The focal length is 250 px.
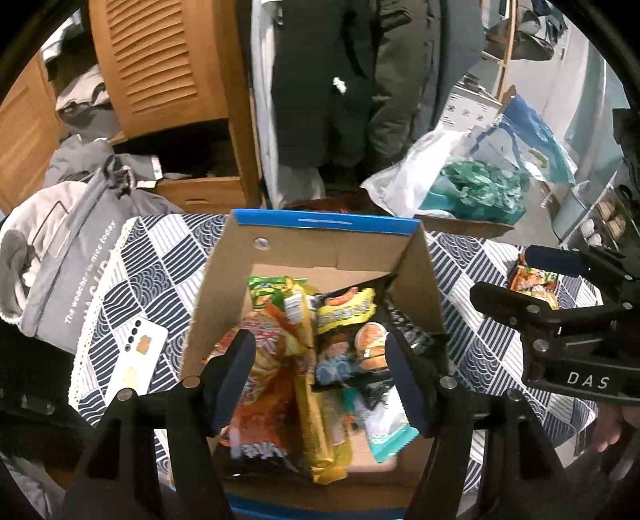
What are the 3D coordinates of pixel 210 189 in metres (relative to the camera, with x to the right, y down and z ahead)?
(-0.351, -0.259, 0.713)

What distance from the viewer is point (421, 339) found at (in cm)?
18.4

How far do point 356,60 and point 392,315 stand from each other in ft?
1.582

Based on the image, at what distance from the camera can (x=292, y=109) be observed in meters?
0.421

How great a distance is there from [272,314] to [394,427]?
0.150 metres

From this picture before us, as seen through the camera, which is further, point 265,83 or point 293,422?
point 265,83

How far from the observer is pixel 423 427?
62 millimetres

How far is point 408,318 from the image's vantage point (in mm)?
204

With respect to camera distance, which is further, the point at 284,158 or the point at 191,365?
the point at 284,158

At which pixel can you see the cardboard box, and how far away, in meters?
[320, 244], 0.309 meters

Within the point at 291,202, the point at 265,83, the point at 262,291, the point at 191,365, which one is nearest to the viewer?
the point at 191,365

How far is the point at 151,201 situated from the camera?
66.8 centimetres

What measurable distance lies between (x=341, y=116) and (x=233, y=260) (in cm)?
38.9

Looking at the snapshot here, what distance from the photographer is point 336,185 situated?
0.790 meters

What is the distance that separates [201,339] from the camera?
8.10 inches

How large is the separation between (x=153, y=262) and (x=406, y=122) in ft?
1.793

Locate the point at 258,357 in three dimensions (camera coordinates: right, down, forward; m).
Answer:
(-0.045, 0.067, 0.173)

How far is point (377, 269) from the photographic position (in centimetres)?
34.3
